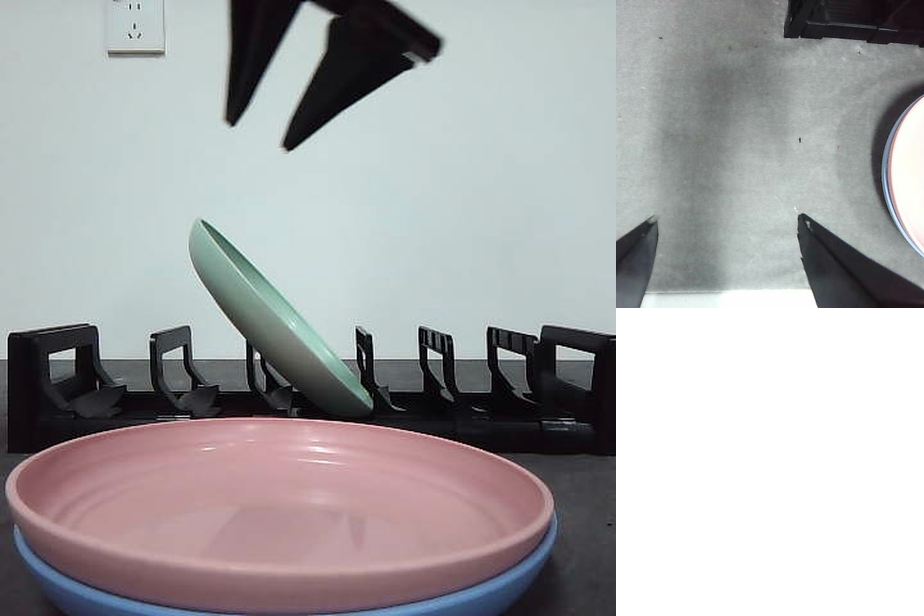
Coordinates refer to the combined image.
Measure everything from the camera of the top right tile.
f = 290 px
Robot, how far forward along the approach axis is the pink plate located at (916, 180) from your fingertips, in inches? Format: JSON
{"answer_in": 7.0}
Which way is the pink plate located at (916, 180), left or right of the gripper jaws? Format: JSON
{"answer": "right"}
